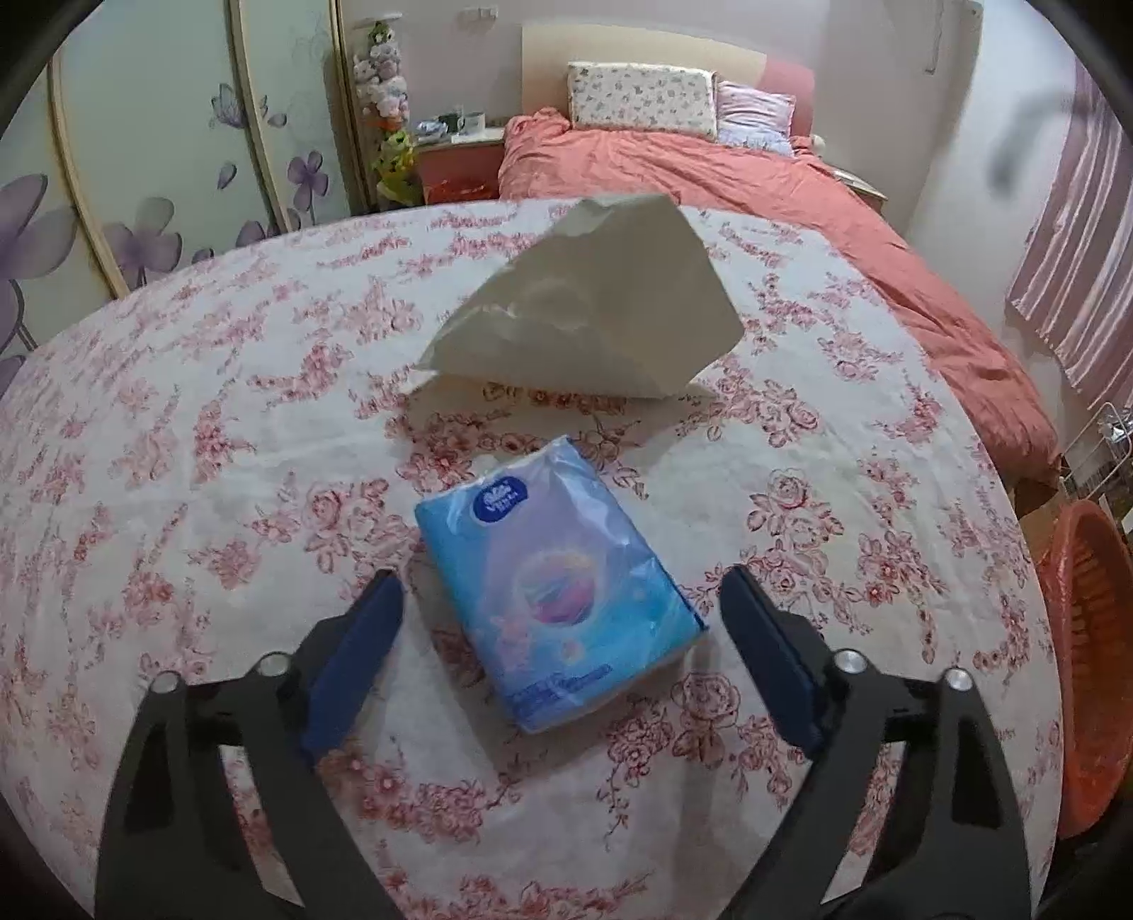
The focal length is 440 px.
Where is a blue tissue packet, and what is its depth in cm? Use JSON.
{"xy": [568, 605], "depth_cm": 10.3}
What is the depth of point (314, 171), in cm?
132.6
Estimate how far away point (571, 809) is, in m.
0.090
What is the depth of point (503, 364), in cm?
15.2
